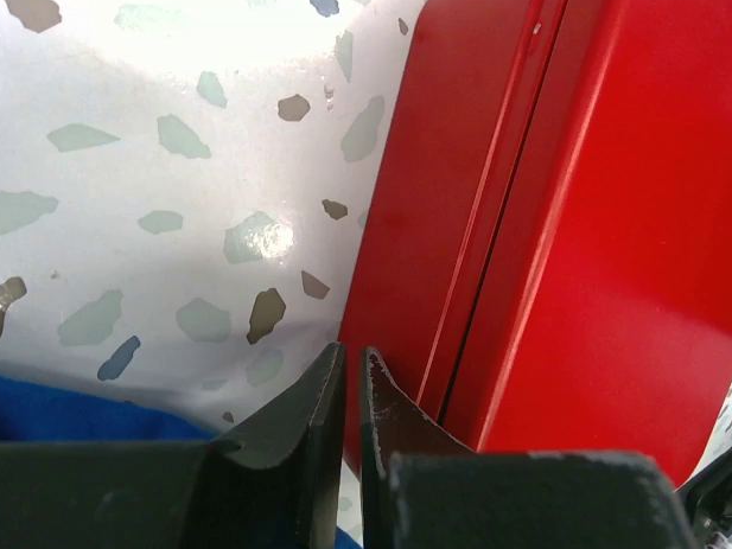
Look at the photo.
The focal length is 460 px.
Check the photo: how much farther is the point at (705, 371) than the point at (311, 74)? Round it.
5 centimetres
Give the 3D distance separating the point at (548, 365) and the point at (388, 123). Round it.
9 centimetres
Please determine how far apart the point at (311, 74) and the point at (705, 371) are. Round it.
20 centimetres
